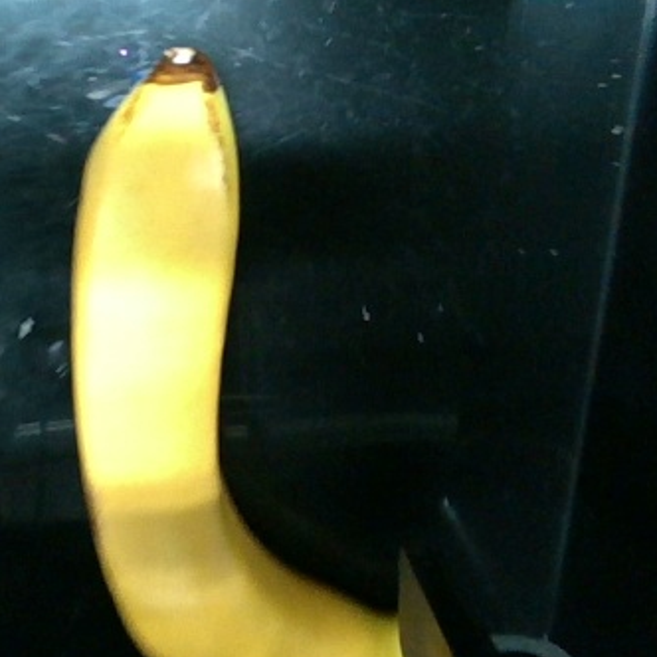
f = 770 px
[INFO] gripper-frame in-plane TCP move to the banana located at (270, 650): 0.022m right, then 0.037m down.
